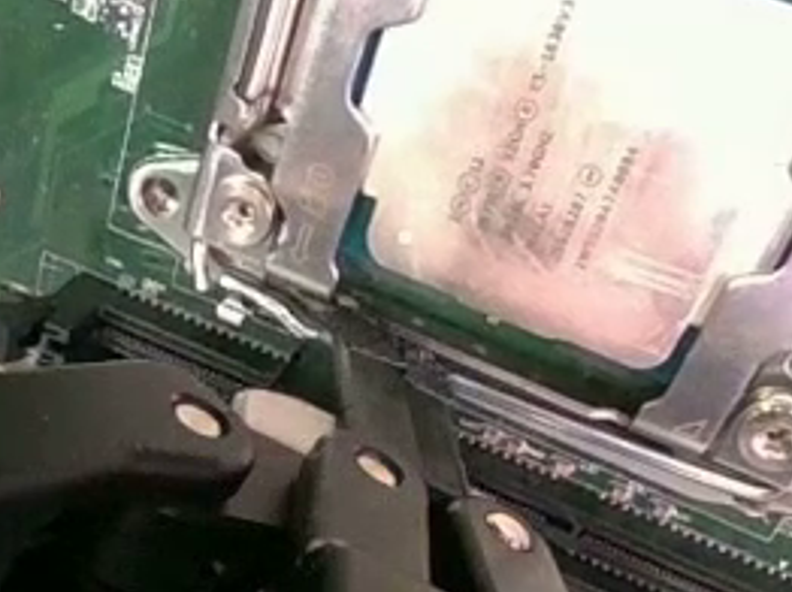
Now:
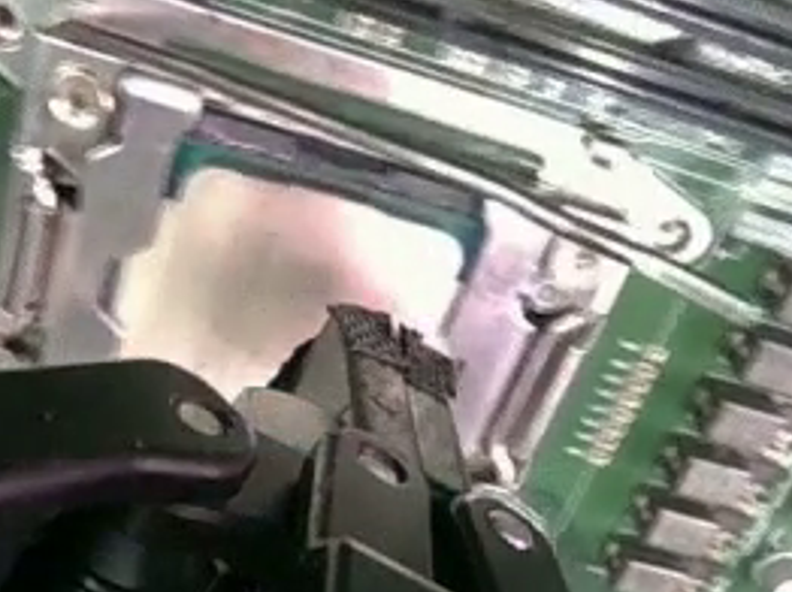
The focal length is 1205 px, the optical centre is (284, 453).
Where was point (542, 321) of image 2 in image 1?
out of view
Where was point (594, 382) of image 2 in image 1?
out of view
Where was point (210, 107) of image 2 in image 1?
out of view
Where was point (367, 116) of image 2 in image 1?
out of view
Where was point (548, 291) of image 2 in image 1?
out of view
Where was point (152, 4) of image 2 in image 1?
out of view
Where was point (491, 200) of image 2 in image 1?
out of view
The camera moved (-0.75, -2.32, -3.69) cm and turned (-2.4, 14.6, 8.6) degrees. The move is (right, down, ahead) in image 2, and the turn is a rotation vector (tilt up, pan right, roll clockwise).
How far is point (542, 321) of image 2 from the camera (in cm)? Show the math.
Match in image 1: out of view, so can't triangulate
Depth by eye ~ 16.9 cm
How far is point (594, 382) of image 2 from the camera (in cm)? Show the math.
Match in image 1: out of view, so can't triangulate
Depth by eye ~ 17.9 cm
